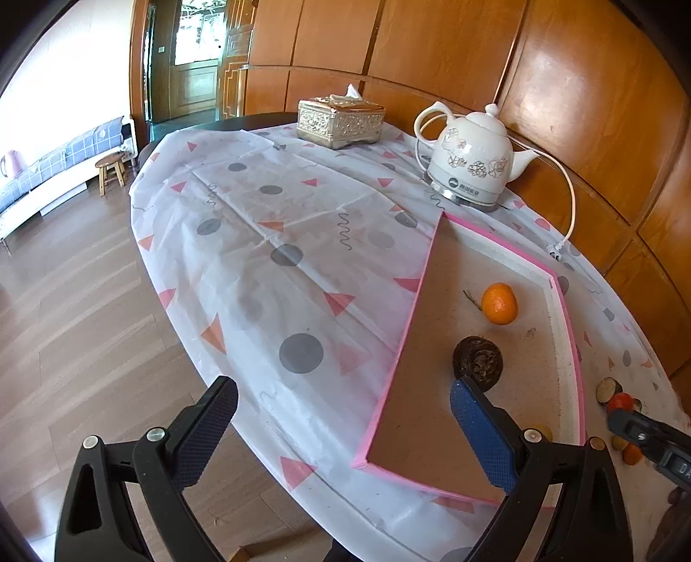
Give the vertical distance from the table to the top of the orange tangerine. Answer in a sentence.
Its top is 38 millimeters up.
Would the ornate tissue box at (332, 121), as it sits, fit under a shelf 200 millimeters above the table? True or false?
True
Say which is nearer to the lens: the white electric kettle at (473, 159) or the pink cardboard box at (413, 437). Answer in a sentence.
The pink cardboard box is nearer the lens.
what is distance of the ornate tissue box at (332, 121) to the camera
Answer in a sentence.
The depth is 431 millimeters.
